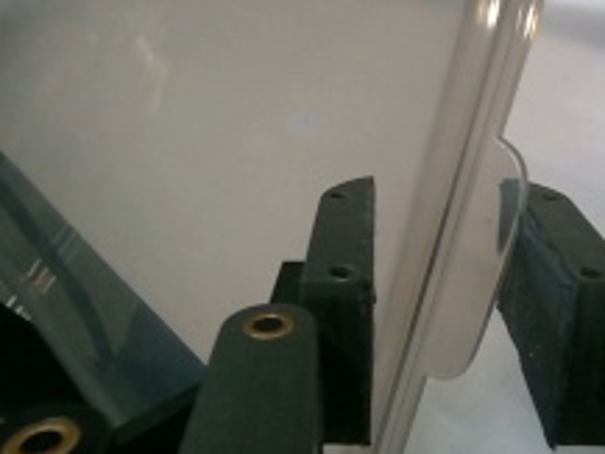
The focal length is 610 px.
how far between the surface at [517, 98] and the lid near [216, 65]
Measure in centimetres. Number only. 11.8
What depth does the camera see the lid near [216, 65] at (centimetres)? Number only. 22.3
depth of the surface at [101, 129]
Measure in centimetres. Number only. 24.9
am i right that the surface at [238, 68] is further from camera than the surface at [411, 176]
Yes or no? yes
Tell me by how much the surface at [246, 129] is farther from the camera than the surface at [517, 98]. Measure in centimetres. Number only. 5.7
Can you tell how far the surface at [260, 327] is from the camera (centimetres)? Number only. 7.3
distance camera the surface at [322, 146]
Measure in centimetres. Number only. 18.2
